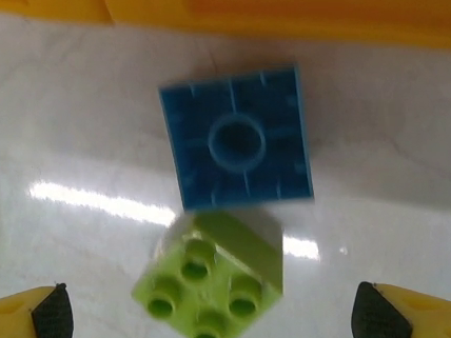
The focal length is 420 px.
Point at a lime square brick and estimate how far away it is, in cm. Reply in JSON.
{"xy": [208, 283], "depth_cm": 10.9}
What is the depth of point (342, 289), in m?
0.128
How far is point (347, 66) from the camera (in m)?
0.108
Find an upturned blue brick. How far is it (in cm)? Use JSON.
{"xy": [238, 142], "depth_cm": 10.0}
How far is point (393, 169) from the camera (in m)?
0.114
